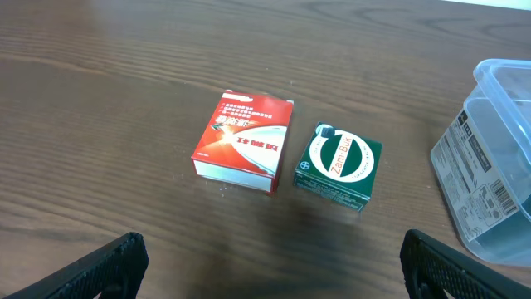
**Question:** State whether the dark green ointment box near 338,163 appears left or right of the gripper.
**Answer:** Right, as far as I can tell.

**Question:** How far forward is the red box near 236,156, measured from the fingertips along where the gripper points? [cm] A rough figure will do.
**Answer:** Still 13 centimetres.

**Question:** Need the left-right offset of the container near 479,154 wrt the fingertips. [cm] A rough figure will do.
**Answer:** 15 centimetres to the right.

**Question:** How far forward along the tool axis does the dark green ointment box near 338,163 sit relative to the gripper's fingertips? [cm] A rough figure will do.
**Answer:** Approximately 13 centimetres.

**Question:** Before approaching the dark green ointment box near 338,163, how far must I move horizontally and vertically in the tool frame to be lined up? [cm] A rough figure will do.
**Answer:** Go 6 centimetres to the right and 4 centimetres down.

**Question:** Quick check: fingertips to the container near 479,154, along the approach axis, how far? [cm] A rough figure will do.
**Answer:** About 10 centimetres along the axis.

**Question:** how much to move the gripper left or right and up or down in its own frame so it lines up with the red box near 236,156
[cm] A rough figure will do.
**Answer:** The alignment correction needed for the red box near 236,156 in the gripper's frame is 2 centimetres to the left and 3 centimetres down.

